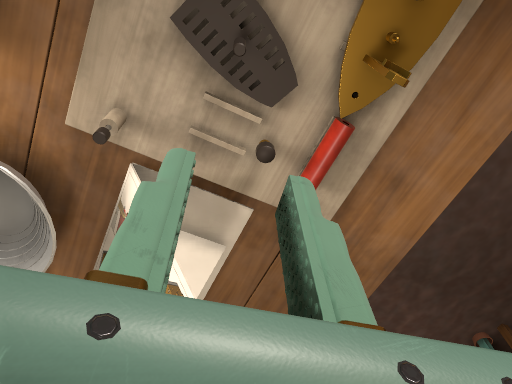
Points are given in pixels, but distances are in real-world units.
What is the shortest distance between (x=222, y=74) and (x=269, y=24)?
0.257 ft

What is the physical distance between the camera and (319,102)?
0.49 m

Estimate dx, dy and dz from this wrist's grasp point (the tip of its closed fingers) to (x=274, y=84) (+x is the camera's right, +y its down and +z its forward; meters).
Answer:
(0.030, -0.129, 0.312)

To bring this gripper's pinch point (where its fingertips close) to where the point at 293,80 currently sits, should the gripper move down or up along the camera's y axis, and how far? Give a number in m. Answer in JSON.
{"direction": "up", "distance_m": 0.133}

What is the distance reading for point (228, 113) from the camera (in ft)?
1.62

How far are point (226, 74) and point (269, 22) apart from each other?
3.02 inches

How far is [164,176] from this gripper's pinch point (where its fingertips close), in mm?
37

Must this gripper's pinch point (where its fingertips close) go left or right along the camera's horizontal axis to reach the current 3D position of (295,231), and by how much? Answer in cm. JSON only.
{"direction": "right", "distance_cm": 2.0}

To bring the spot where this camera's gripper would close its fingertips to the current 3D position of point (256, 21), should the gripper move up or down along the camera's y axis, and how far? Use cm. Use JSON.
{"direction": "up", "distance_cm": 18.9}

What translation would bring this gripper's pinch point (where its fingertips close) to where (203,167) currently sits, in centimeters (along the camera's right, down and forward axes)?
(-6.6, -3.1, 38.0)

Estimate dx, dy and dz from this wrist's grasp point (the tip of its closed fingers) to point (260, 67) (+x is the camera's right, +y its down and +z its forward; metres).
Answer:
(0.013, -0.146, 0.301)

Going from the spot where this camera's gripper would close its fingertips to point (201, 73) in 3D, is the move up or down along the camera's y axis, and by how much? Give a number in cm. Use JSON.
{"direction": "up", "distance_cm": 14.3}

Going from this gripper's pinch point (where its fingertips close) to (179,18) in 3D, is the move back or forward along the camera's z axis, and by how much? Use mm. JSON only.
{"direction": "forward", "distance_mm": 271}

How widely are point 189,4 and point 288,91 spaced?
0.490 ft

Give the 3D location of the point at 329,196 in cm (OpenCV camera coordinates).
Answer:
(10.9, 0.7, 56.3)

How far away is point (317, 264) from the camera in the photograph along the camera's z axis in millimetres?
105

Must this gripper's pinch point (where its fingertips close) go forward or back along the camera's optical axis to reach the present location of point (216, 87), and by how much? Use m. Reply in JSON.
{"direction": "forward", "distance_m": 0.323}

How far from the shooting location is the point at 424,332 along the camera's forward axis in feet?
6.33

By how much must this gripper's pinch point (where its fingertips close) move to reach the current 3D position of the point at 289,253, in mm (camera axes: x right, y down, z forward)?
(19, 24, -26)

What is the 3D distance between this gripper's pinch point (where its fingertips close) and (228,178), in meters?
0.39
